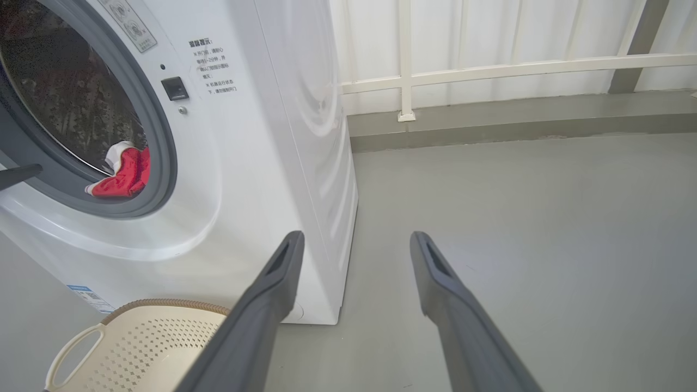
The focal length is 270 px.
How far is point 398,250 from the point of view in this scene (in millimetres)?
634

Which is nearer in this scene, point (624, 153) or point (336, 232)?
point (336, 232)

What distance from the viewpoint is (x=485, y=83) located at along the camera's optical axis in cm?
103.6

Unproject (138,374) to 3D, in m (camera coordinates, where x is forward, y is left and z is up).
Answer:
(0.475, 0.389, -0.339)

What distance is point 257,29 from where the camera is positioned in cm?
24.0

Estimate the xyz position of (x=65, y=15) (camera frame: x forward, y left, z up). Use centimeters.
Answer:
(23.0, 26.2, 16.7)

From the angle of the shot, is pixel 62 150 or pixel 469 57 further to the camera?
pixel 469 57

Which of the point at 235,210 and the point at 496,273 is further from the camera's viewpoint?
the point at 496,273

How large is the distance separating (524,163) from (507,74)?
33.4cm

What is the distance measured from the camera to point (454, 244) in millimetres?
626

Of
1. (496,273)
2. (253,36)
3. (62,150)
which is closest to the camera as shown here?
(253,36)

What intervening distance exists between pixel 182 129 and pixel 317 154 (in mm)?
176

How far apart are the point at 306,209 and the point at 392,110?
857 millimetres

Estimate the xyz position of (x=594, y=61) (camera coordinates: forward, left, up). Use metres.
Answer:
(0.862, -0.845, 0.449)

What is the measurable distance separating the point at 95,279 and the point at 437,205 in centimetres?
79.2

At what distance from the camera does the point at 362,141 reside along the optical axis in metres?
1.016

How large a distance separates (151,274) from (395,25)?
977mm

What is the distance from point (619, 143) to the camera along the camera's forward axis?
84.3 cm

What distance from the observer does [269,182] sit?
29.7cm

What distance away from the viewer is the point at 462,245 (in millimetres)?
619

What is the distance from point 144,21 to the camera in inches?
9.04

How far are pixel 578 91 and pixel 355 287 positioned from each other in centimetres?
118.4

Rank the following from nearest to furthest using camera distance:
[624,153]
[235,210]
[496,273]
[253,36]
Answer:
1. [253,36]
2. [235,210]
3. [496,273]
4. [624,153]
